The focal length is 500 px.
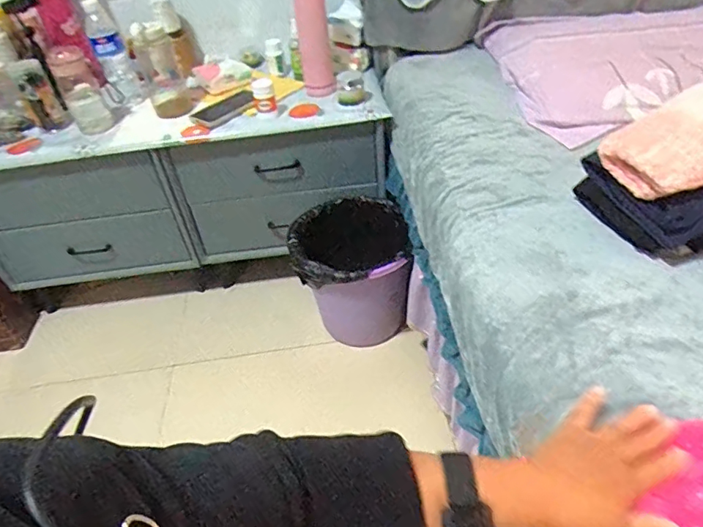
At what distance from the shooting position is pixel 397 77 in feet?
3.741

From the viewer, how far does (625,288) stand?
1.914ft

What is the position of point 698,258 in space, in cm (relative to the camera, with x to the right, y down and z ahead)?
(43.4, -0.6, 62.1)

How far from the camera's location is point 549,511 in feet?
1.168

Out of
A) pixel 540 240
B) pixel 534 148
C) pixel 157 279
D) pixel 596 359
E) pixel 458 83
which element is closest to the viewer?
pixel 596 359

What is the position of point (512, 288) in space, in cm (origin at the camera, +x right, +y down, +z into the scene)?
(19.8, 3.1, 61.1)

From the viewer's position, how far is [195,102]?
1.179 meters

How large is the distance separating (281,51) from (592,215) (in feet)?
2.811

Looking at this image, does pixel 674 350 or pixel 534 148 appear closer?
pixel 674 350

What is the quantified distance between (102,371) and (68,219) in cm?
49.3

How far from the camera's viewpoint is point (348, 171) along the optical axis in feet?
3.797

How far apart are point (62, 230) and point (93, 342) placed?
1.258 feet

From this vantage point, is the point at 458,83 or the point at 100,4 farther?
the point at 100,4

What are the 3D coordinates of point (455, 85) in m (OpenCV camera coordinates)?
(0.214, -0.365, 1.017)

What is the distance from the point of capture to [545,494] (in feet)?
1.189

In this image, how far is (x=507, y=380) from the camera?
1.764 feet

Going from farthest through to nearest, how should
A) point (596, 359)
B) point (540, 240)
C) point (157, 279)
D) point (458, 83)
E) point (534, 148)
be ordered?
point (157, 279), point (458, 83), point (534, 148), point (540, 240), point (596, 359)

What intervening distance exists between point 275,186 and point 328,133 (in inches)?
7.03

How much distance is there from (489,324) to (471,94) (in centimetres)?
55.5

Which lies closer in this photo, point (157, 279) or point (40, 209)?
point (40, 209)

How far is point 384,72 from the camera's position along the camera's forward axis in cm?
123.8

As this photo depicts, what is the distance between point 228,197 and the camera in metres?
1.186

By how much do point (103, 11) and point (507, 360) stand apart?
1232 mm
